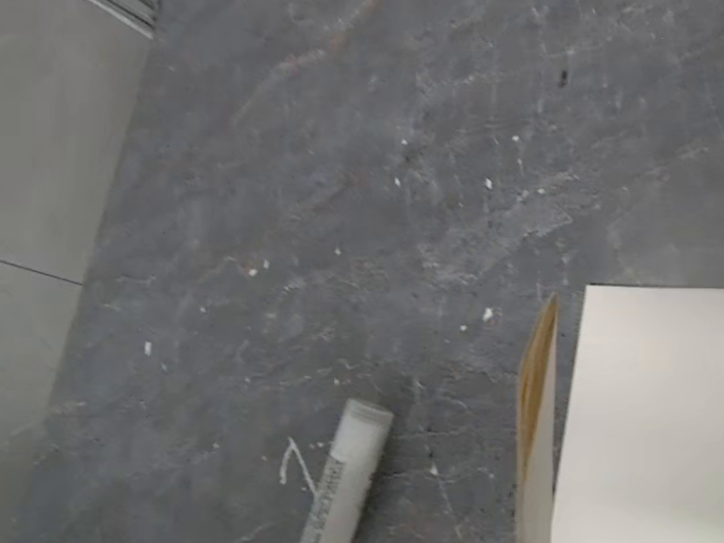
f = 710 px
depth to the surface at x=464, y=310 - 36.7 cm
nearer the camera, the surface at x=88, y=327 or the surface at x=408, y=327 - The surface at x=408, y=327
the surface at x=427, y=60 depth (from camera) - 44.7 cm
direct distance the surface at x=408, y=327–the surface at x=88, y=327 - 38.7 cm
distance from the surface at x=427, y=60 to the surface at x=657, y=291 - 22.4 cm
